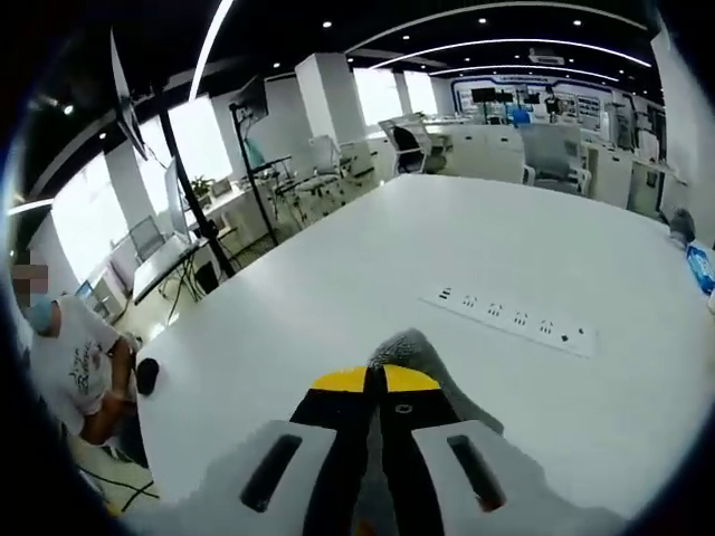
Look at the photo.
Between the surface at <417, 226> and the surface at <459, 99>, the one that comes first in depth is the surface at <417, 226>.
In camera coordinates, the surface at <539, 372> has a depth of 8.1 in.
Comparing the surface at <323, 264> with the power strip located at <515, 322>, the object at greater depth is the surface at <323, 264>.
Of the surface at <312, 200> and the surface at <551, 299>, the one nearer the lens is the surface at <551, 299>.
